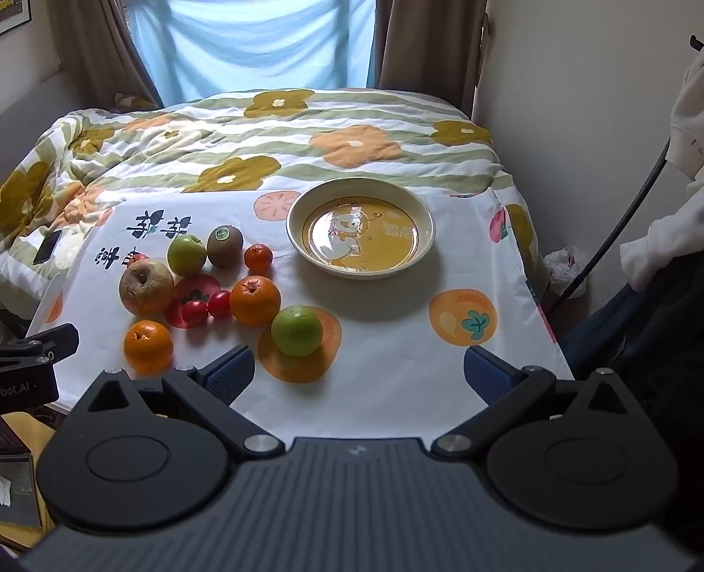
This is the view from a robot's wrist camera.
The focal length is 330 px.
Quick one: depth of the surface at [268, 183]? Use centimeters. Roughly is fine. 81 cm
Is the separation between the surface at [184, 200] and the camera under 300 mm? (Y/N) N
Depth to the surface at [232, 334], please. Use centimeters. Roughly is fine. 35 cm
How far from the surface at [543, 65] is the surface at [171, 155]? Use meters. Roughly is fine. 1.31 m
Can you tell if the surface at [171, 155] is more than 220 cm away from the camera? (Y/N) N
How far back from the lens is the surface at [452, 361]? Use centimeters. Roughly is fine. 34 cm
